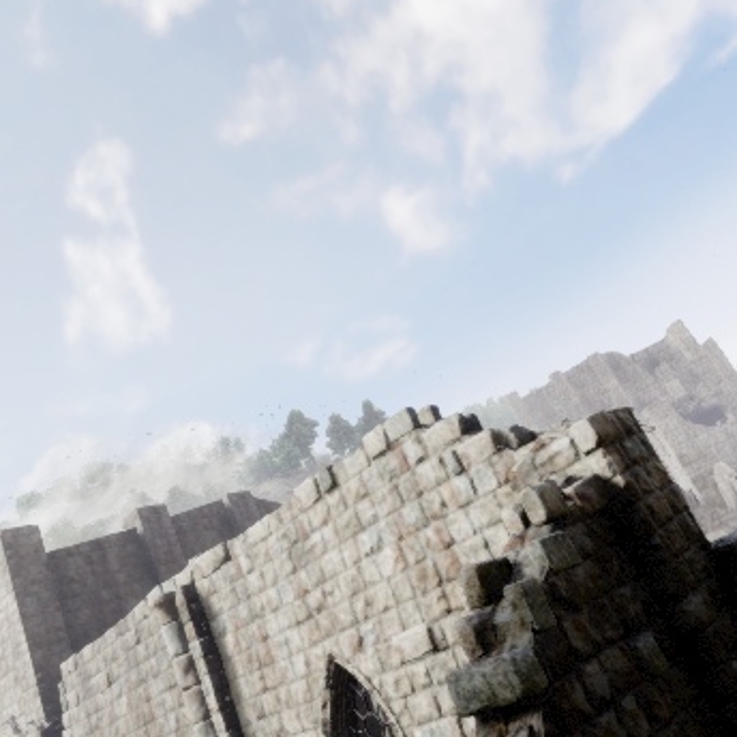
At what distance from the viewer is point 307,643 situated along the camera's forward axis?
40.5ft

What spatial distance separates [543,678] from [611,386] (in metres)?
69.8

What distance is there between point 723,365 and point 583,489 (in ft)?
229

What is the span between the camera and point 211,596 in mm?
14264

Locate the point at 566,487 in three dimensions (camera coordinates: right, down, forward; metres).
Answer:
(2.27, 1.39, 8.13)

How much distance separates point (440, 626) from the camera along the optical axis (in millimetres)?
10350

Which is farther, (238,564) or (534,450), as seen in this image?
(238,564)

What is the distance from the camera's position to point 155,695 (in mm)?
15840

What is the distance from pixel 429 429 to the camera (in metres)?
10.4

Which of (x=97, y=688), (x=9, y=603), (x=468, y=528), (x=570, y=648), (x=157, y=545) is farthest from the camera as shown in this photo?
(x=157, y=545)

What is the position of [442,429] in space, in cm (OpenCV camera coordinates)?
(106, 92, 1023)

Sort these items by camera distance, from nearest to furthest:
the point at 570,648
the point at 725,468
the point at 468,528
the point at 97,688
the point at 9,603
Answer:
the point at 570,648, the point at 468,528, the point at 97,688, the point at 9,603, the point at 725,468

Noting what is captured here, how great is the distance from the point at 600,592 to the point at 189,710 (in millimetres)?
10048

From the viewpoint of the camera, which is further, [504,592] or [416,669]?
[416,669]

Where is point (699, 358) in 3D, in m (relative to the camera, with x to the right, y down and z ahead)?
(33.07, -0.87, 70.85)

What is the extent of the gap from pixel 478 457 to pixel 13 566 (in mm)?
18652

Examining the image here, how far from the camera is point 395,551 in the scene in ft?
35.8

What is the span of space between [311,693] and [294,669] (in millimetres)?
534

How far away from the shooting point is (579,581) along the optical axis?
7.20 meters

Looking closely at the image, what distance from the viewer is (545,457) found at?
8.90 meters

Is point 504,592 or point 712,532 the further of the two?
point 712,532

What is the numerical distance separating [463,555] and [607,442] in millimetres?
2869

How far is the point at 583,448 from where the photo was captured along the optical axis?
853 centimetres
